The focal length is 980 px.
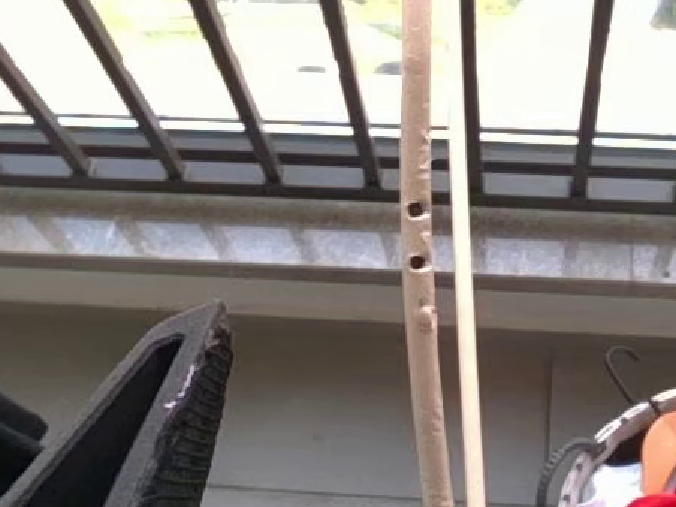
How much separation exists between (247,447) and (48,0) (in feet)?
2.262

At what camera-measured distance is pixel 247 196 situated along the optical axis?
4.247ft

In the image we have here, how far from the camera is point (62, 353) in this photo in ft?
5.248

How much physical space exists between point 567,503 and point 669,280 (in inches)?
13.05

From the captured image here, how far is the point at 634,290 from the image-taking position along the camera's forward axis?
121.2cm

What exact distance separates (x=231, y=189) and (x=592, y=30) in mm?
511

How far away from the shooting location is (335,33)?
1.016m

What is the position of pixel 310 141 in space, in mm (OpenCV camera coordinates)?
(-30, -141, 1293)

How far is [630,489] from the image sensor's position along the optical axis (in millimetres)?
1040

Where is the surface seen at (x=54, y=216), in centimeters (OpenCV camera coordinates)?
(-37.6, -4.6, 138.8)

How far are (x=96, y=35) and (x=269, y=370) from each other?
614mm

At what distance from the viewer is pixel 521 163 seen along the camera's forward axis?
1.237 m

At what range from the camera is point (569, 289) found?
1.235 m

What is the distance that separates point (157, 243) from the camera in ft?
4.392

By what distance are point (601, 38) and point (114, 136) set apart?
65.6cm

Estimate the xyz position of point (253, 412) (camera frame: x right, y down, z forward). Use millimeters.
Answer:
(-123, 241, 1487)

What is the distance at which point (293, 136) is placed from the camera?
129.6cm
